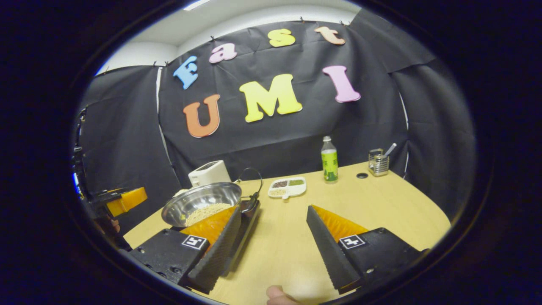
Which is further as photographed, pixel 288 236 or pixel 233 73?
pixel 233 73

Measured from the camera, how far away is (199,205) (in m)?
0.425

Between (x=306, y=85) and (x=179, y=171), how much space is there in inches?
47.52

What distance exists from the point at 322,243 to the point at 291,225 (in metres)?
0.299

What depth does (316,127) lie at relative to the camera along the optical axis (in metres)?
0.760

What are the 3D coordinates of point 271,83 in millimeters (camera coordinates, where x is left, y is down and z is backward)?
(2, -536, -770)

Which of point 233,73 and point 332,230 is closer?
point 332,230

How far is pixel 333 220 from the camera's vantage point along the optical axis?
0.102 meters

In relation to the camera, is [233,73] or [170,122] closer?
[233,73]

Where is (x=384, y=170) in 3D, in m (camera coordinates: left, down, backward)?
(-0.465, 0.066, -0.420)

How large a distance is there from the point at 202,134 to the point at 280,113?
0.566 metres

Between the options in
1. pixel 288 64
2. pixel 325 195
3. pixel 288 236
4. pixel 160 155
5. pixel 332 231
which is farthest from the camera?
pixel 160 155

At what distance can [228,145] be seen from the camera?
0.876 meters

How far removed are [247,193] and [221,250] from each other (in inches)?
22.49

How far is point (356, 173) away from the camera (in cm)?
53.9

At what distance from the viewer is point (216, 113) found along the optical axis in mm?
834

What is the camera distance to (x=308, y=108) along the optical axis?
755mm

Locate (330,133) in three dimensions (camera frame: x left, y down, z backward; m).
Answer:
(-0.352, -0.154, -0.749)

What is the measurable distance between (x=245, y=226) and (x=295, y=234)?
0.134 m

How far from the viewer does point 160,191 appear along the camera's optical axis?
28.60 inches

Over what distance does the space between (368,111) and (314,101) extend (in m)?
0.365

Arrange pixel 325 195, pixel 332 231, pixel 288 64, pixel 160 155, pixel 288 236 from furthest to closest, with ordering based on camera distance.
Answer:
pixel 160 155 > pixel 288 64 > pixel 325 195 > pixel 288 236 > pixel 332 231

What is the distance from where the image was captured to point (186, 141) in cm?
90.1
